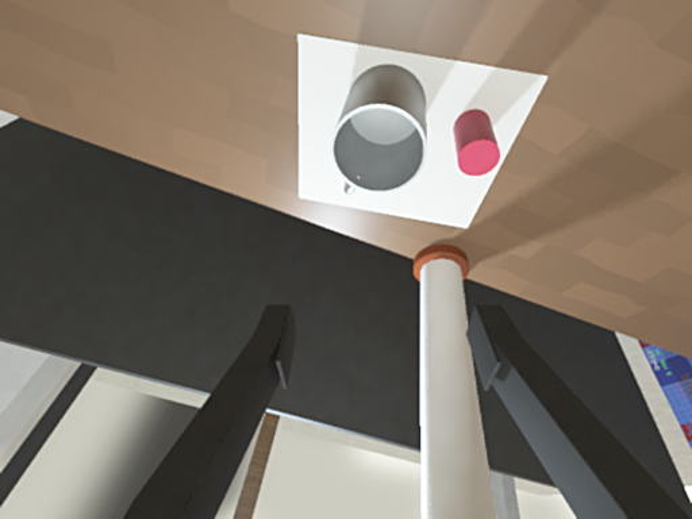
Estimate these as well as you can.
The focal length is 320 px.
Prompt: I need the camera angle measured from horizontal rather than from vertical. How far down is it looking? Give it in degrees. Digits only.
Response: 41

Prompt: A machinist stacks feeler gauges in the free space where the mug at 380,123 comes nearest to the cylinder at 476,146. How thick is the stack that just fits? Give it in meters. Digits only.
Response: 0.036

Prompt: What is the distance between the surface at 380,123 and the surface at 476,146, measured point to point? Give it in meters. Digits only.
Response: 0.120

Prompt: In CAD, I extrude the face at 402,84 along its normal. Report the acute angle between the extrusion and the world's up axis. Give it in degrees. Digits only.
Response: 90

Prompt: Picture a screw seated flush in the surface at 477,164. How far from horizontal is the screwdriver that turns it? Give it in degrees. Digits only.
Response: 90

